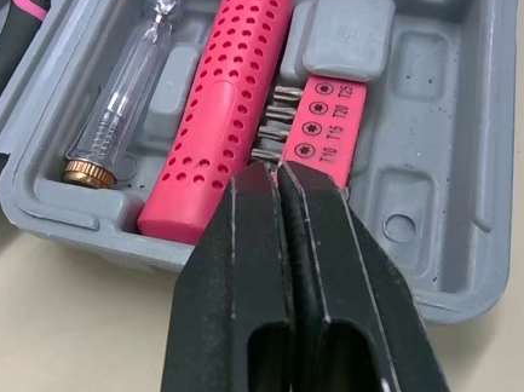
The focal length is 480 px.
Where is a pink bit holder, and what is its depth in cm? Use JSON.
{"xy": [328, 121], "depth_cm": 12.2}
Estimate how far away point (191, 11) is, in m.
0.157
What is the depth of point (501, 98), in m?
0.116
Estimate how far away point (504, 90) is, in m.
0.117
